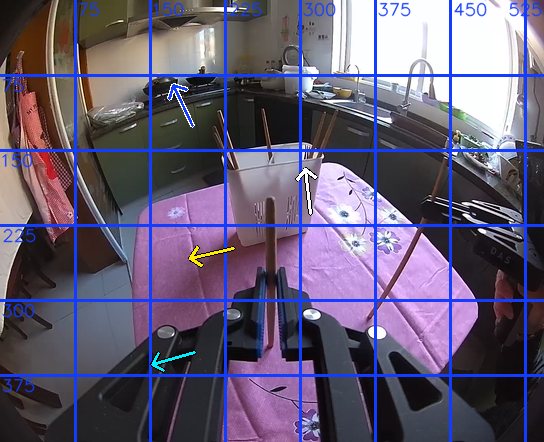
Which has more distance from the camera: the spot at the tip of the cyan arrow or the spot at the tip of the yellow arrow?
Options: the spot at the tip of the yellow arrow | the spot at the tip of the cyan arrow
the spot at the tip of the yellow arrow
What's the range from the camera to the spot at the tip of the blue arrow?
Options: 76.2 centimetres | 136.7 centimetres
136.7 centimetres
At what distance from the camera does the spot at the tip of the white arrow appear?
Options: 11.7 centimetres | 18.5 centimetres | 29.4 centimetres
29.4 centimetres
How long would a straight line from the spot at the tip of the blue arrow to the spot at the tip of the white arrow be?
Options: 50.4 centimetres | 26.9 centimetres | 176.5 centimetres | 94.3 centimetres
176.5 centimetres
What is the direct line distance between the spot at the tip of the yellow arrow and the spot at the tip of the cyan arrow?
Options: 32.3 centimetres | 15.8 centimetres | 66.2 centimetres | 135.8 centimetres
32.3 centimetres
